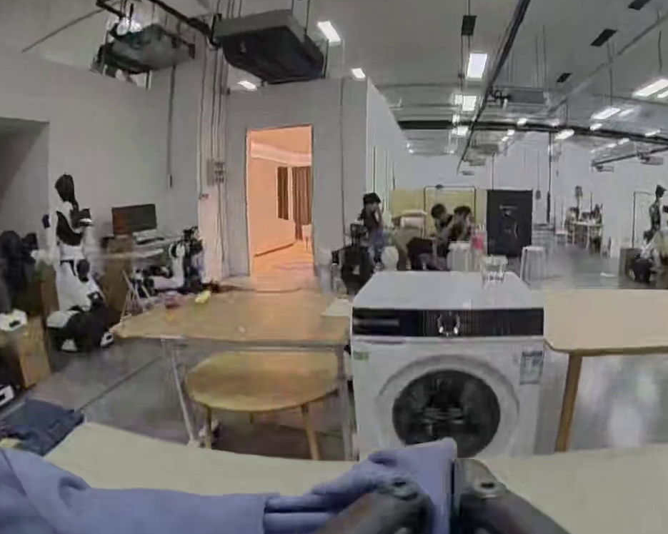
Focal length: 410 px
(1) Find the depth of pixel (103, 447).
[1] 0.60 metres [2] 0.39 metres [3] 0.94 metres
Solution: [3]
(2) Would you say pixel (150, 176) lies more than 3 metres from where the camera is?
[1] Yes [2] No
Solution: [1]
(3) Is the gap between the camera and pixel (396, 89) smaller than 10 metres?
[1] No [2] Yes
Solution: [2]
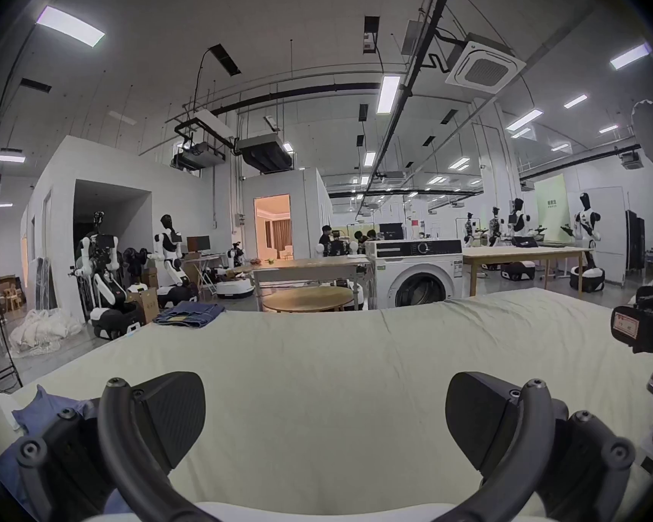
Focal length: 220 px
(4) Find the depth of pixel (192, 187).
[1] 5.03 metres [2] 10.23 metres [3] 2.47 metres
Solution: [1]
(5) Would you say pixel (204, 291) lies more than 7 metres from where the camera is?
[1] Yes [2] No
Solution: [2]
(6) Is the gap between the camera and pixel (270, 101) smaller than 3.8 metres?
[1] No [2] Yes
Solution: [1]
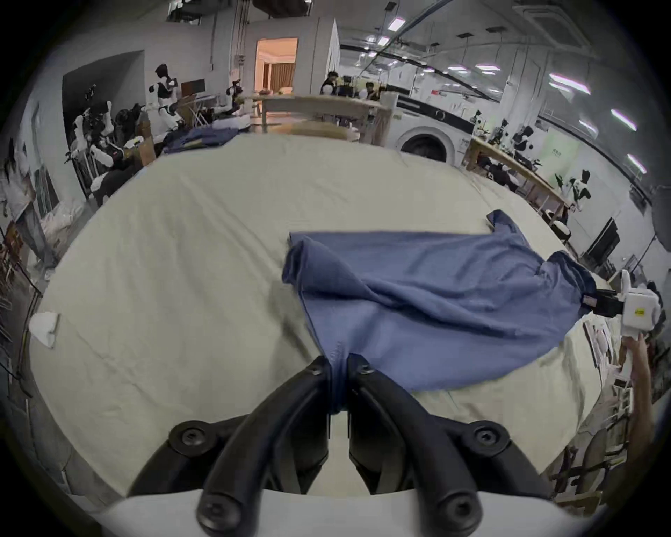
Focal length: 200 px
(7) Find the depth of pixel (333, 235).
[1] 0.67 metres [2] 0.31 metres
Solution: [2]
(8) Would you say pixel (214, 116) lies more than 1.2 metres from where the camera is?
[1] No [2] Yes
Solution: [2]
(9) Is the gap between the camera and pixel (501, 245) smaller than 0.25 metres?
[1] No [2] Yes
Solution: [1]
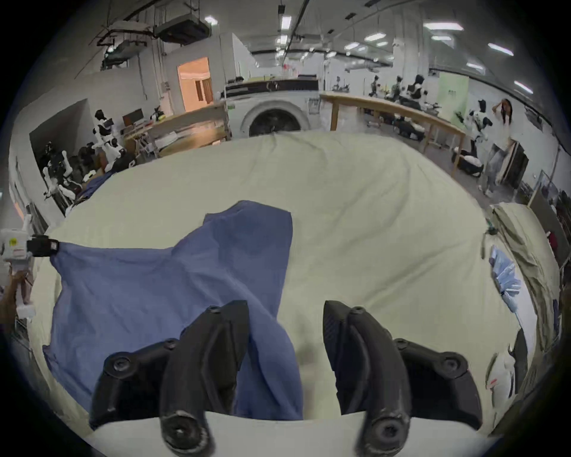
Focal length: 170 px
(10) Find the depth of pixel (380, 170).
[1] 0.40 metres [2] 1.61 metres [3] 0.80 metres
Solution: [1]
(11) Would you say pixel (299, 330) lies more than 0.097 metres from where the camera is?
[1] No [2] Yes
Solution: [2]
(12) Is the gap between the camera and pixel (332, 214) smaller than 0.41 metres?
[1] No [2] Yes
Solution: [2]
